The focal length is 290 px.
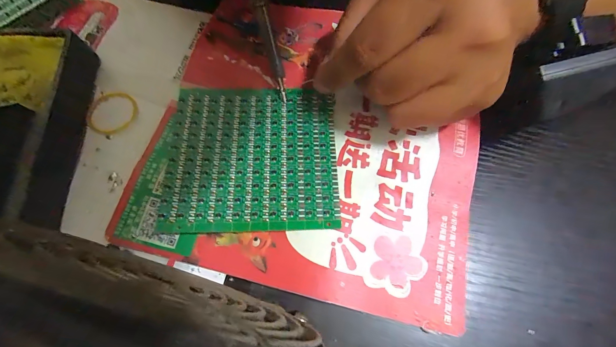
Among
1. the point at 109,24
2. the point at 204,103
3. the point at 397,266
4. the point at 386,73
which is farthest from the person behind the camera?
the point at 109,24

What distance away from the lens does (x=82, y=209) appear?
173mm

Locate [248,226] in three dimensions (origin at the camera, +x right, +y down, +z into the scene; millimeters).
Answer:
(-33, 29, 159)

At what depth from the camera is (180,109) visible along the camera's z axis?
18.5cm

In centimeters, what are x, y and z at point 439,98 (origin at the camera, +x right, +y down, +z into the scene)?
(6.5, -3.7, 14.4)

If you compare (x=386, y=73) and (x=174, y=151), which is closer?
(x=386, y=73)

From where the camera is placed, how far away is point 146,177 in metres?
0.17

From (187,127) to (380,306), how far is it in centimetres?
15.3

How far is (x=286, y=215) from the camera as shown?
0.16 meters

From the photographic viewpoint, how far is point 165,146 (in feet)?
0.58

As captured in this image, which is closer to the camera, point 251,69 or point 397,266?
point 397,266

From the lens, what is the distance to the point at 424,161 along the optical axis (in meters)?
0.18

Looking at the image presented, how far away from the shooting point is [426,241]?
0.17 metres

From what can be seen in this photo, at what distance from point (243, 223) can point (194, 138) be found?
6.3 cm

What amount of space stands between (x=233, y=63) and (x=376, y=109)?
0.336 ft

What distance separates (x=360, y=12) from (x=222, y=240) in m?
0.15

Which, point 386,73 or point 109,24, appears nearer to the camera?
point 386,73

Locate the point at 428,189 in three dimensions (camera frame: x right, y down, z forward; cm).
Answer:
(7.3, 1.0, 17.6)

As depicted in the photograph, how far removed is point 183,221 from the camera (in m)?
0.16

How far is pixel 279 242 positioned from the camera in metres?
0.16

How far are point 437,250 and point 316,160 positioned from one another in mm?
87

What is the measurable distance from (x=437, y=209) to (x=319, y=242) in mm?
74

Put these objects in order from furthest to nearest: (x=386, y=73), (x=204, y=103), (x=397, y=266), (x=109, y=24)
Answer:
(x=109, y=24), (x=204, y=103), (x=397, y=266), (x=386, y=73)
